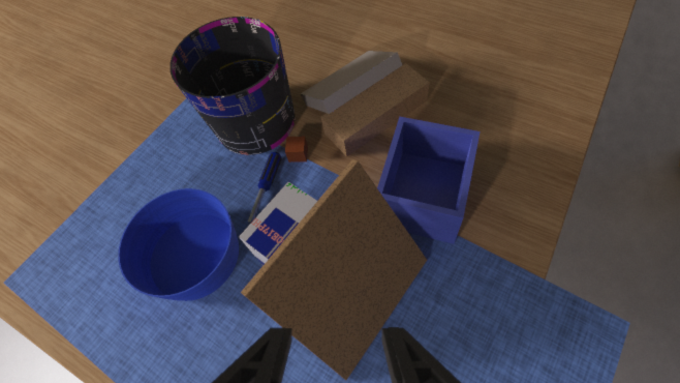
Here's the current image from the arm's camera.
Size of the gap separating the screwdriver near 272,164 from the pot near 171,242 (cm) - 1.6 cm
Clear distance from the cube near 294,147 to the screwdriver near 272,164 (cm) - 0.8 cm
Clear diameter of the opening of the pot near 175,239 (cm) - 11.4 cm
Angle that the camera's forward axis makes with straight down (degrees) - 29 deg
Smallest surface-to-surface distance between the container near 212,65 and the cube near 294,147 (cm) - 1.2 cm
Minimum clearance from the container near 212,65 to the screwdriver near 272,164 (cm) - 1.2 cm
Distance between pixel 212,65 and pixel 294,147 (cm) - 14.8 cm
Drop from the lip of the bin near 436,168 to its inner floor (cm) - 6.2 cm
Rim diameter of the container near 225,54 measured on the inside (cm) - 11.8 cm
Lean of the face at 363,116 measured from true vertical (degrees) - 90 deg
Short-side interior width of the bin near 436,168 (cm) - 7.4 cm
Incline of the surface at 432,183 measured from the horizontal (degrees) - 0 deg
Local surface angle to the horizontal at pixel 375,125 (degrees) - 89 deg
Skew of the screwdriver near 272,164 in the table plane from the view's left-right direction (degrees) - 75 deg
